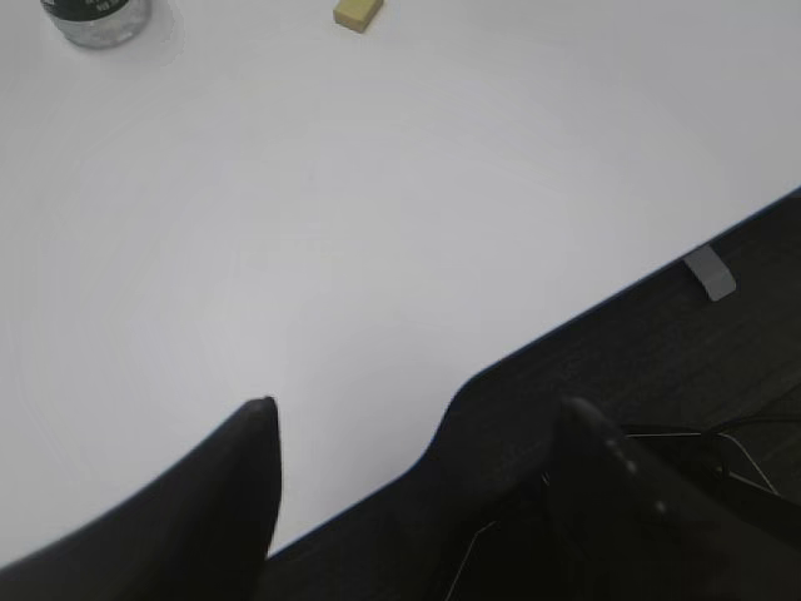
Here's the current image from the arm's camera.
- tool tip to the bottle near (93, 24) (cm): 37
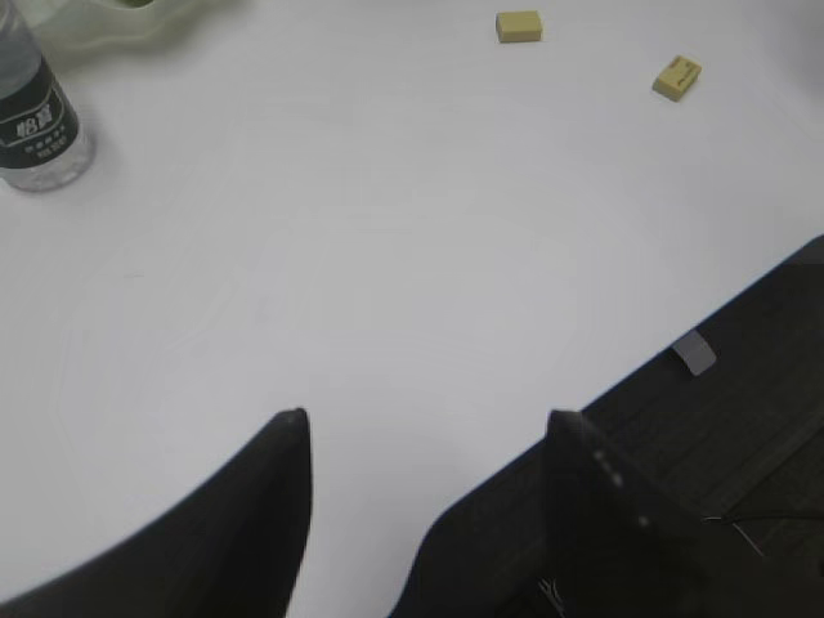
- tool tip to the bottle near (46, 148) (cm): 35
